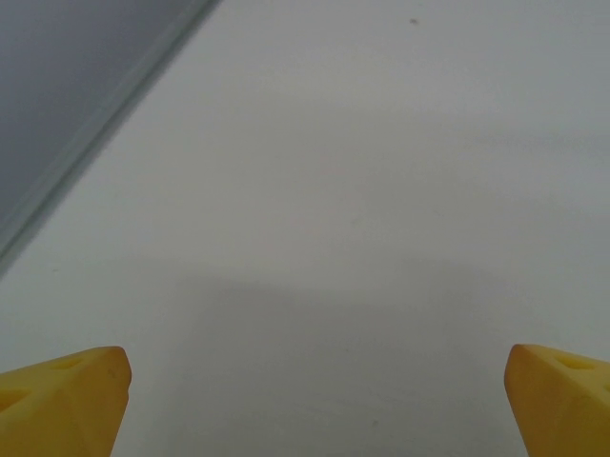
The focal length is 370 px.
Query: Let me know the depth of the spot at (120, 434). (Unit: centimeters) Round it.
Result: The camera sees the spot at (120, 434) at a depth of 14 centimeters.
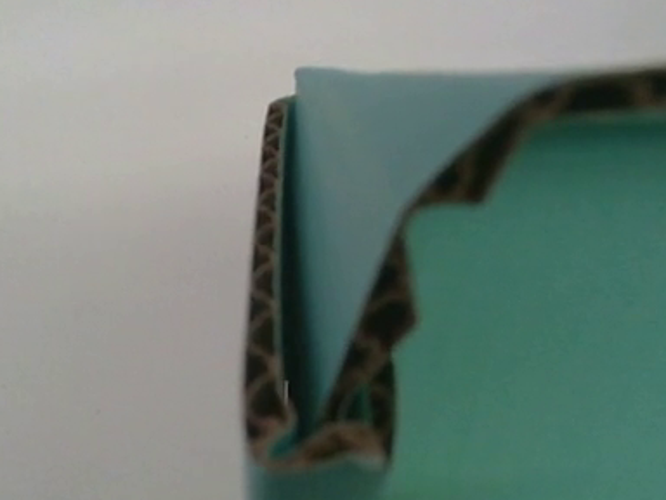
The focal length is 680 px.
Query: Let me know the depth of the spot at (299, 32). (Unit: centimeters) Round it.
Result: The camera sees the spot at (299, 32) at a depth of 37 centimeters.
